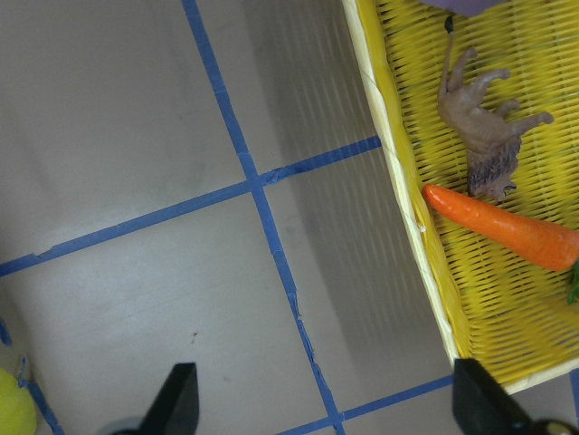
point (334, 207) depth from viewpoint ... 34.7 centimetres
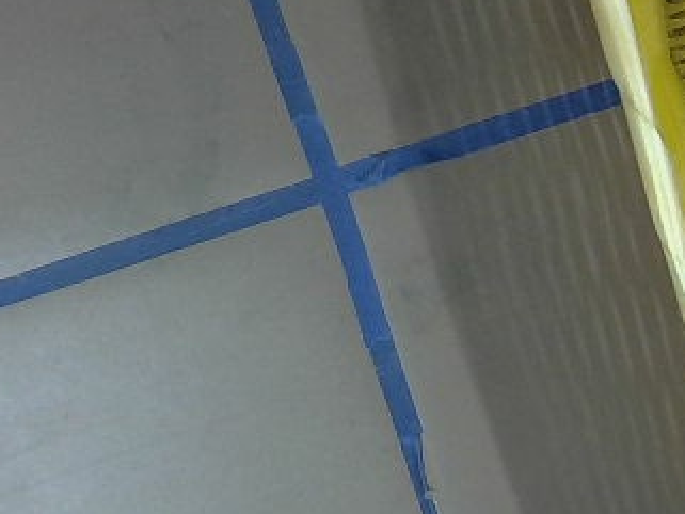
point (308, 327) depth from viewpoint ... 36.2 centimetres
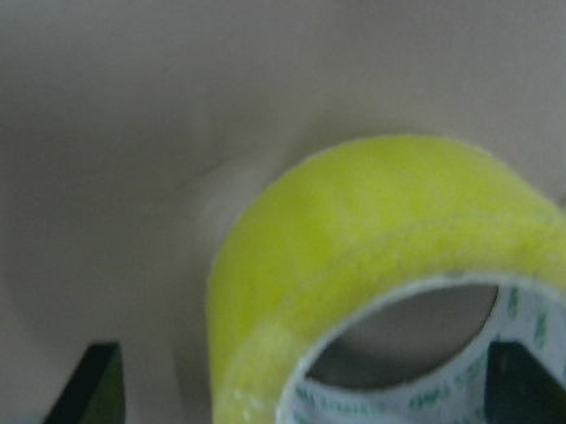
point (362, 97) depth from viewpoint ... 16.5 centimetres
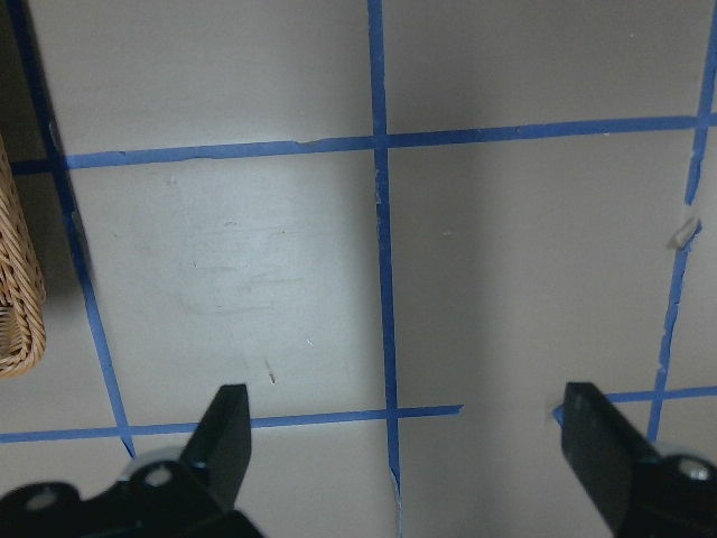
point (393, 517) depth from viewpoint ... 50.8 centimetres
